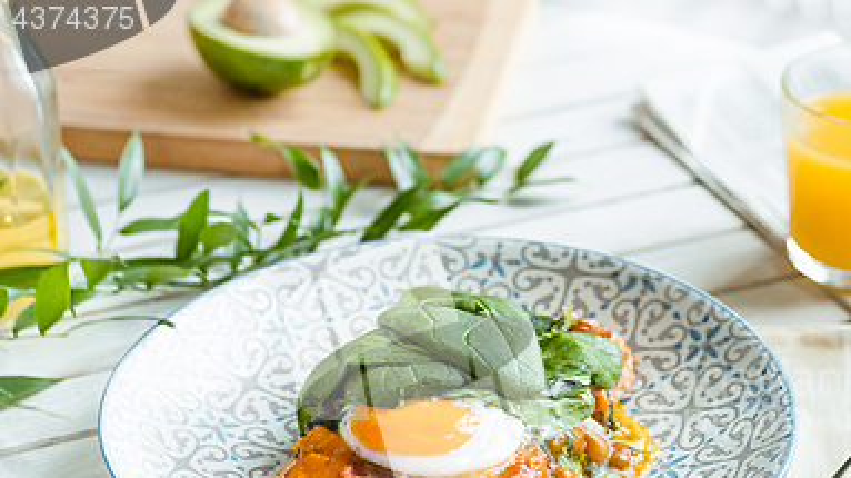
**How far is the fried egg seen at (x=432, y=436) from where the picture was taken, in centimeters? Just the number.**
57.9

